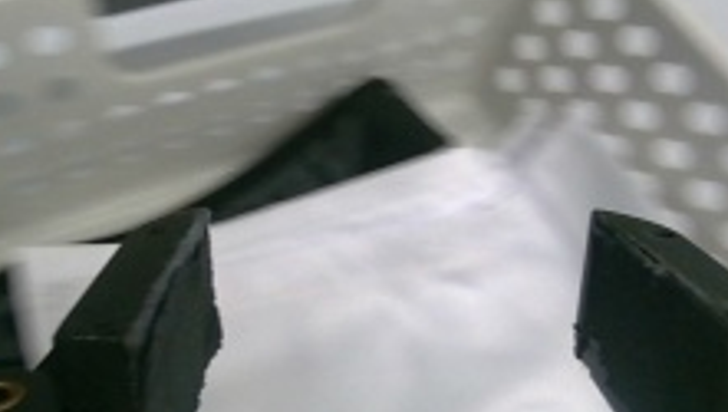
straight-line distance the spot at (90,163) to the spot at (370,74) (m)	0.092
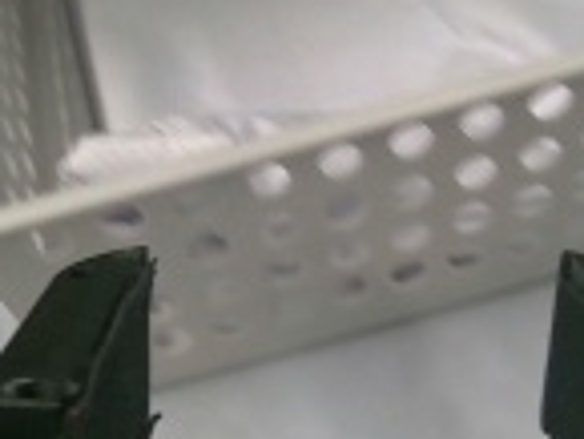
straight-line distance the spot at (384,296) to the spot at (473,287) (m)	0.025
